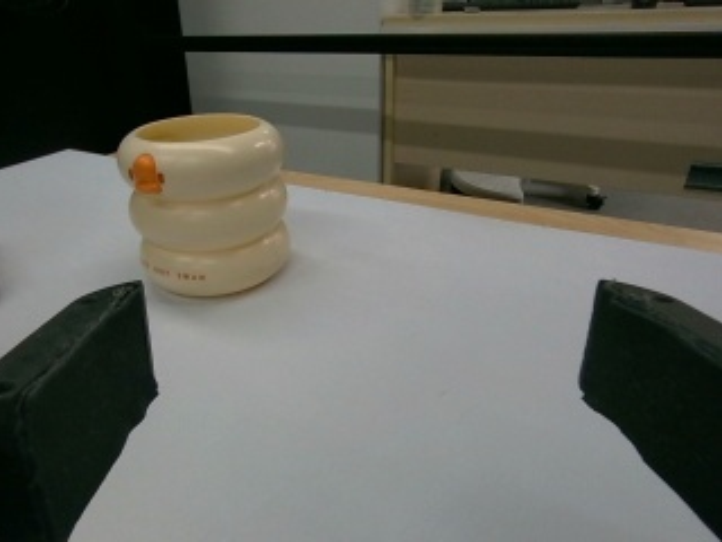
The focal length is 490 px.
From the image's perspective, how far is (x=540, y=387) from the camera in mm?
242

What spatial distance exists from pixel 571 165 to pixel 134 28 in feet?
3.959

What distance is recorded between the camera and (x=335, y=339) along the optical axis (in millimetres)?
275

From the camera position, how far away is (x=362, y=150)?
5.197 feet

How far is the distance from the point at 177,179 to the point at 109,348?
21.2 centimetres

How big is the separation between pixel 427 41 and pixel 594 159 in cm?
58.4

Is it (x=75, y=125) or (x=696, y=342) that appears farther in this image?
(x=75, y=125)

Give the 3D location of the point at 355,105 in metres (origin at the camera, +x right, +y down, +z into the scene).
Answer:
(-0.020, -0.515, 1.525)

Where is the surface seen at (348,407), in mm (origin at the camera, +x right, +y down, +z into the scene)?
(-6, 64, 229)

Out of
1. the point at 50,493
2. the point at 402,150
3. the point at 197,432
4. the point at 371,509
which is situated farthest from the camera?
the point at 402,150

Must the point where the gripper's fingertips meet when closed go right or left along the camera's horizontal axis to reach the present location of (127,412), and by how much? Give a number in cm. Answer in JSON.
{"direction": "left", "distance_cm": 4.0}

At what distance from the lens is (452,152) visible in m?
1.513

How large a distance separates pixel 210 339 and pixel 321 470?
0.363 feet

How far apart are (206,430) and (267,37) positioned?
122.0 centimetres

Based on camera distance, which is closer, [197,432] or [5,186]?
[197,432]

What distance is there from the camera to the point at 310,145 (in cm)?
165.8

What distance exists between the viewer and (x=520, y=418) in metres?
0.224

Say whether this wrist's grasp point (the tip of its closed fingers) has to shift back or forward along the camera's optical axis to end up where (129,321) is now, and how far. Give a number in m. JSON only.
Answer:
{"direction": "back", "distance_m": 0.031}

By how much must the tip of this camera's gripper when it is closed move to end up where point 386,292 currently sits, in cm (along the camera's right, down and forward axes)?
(1.6, 0.7, 20.8)

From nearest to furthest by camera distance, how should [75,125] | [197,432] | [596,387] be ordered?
1. [596,387]
2. [197,432]
3. [75,125]

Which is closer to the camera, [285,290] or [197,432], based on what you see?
[197,432]

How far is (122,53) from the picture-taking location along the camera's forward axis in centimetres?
116.8

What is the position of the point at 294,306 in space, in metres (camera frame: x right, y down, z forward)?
(-0.042, 0.022, 0.306)

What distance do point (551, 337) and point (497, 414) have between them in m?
0.073

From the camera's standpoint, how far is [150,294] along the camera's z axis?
31.5 centimetres

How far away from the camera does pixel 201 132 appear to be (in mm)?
331

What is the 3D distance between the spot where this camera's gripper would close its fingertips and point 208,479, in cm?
12.6
